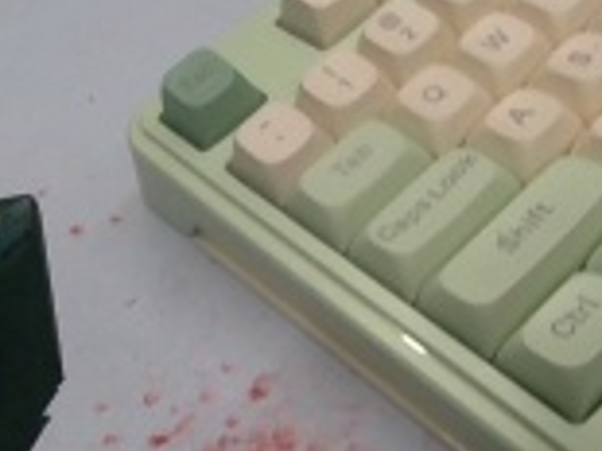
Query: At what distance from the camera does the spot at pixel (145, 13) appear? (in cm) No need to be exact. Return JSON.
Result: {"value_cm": 30}
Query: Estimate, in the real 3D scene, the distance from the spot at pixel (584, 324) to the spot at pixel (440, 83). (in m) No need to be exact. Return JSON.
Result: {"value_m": 0.07}
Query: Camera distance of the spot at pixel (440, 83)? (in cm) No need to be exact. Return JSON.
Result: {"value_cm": 18}
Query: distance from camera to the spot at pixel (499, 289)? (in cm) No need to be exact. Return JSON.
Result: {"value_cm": 14}
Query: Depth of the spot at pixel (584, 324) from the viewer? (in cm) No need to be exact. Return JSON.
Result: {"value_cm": 13}
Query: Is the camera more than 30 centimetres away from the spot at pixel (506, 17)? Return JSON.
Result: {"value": false}
